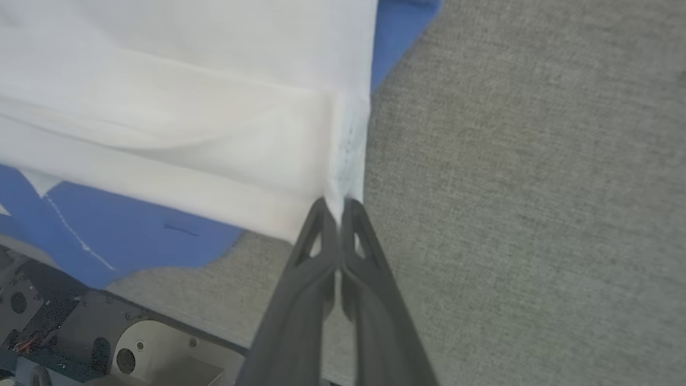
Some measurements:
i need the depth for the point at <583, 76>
0.102 metres.
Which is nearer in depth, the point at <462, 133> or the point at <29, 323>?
The point at <462, 133>.
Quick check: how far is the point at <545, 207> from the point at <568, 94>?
0.032 metres.
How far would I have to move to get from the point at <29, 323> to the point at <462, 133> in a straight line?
0.560 metres.
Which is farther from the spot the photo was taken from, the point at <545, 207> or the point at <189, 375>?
The point at <189, 375>.
